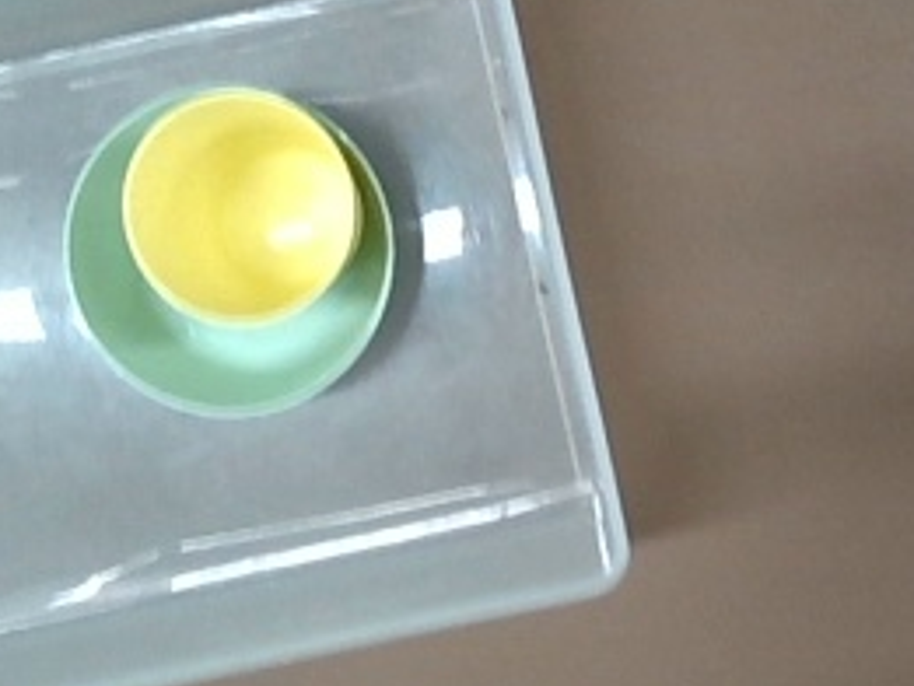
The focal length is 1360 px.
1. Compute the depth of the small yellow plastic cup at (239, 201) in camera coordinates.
19.1 in
